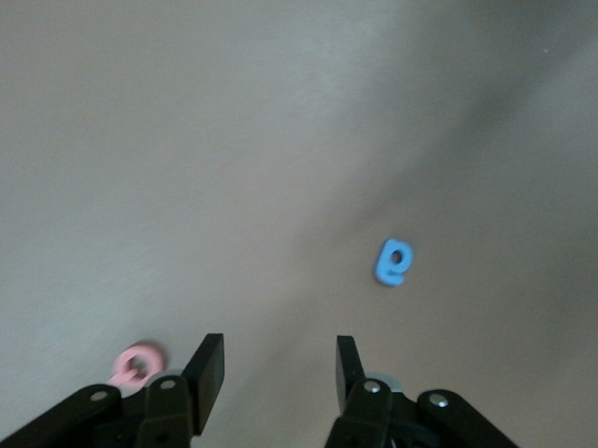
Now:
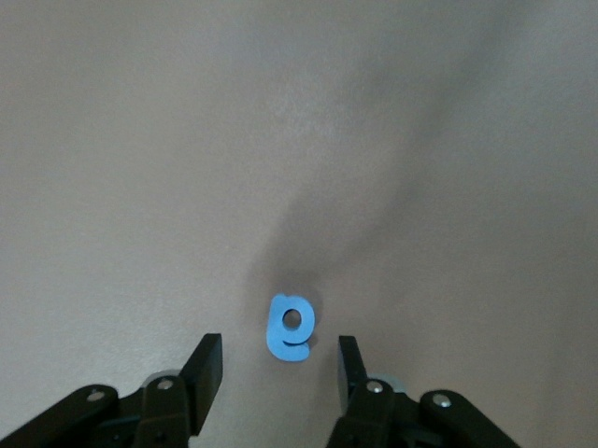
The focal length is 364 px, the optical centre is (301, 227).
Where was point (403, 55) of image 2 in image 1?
[504, 99]
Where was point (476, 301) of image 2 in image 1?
[509, 269]
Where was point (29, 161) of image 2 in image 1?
[235, 107]
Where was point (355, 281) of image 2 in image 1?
[439, 241]
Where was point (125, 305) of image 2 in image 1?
[283, 225]
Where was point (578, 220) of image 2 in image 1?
[581, 232]
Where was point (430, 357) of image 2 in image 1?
[472, 300]
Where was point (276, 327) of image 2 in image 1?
[385, 259]
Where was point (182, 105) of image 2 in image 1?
[353, 95]
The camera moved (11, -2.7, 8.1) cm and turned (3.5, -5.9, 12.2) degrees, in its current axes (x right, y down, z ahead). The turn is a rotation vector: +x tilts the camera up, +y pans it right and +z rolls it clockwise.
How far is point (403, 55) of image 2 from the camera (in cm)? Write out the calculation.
Same point in image 1: (504, 99)
Lens distortion: small
Corrected for the turn = (504, 99) rotated by (-3.5, 5.9, -12.2) degrees = (519, 71)
Disparity in x = 519 − 403 = 116 px
Pixels from centre = 519 − 301 = 218 px
Depth = (focal length × move right − pixels from centre × move ahead) / disparity = (364 × 11 − 218 × 8.1) / 116 = (4004 − 1765.8) / 116 = 2238.2 / 116 = 19.3 cm
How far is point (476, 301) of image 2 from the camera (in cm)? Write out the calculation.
Same point in image 1: (509, 269)
Lens distortion: small
Corrected for the turn = (509, 269) rotated by (-3.5, 5.9, -12.2) degrees = (570, 243)
Disparity in x = 570 − 476 = 94 px
Pixels from centre = 570 − 301 = 269 px
Depth = (focal length × move right − pixels from centre × move ahead) / disparity = (364 × 11 − 269 × 8.1) / 94 = (4004 − 2178.9) / 94 = 1825.1 / 94 = 19.4 cm
